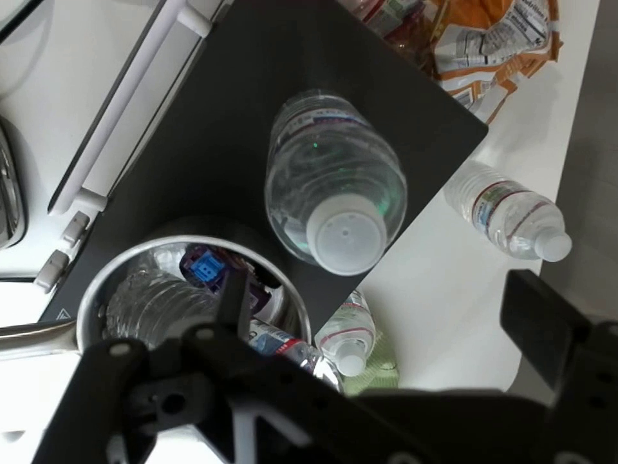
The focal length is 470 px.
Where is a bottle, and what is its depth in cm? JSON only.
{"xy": [335, 174], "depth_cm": 18.2}
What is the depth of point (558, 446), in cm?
7.2
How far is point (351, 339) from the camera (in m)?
0.44
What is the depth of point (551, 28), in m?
0.44
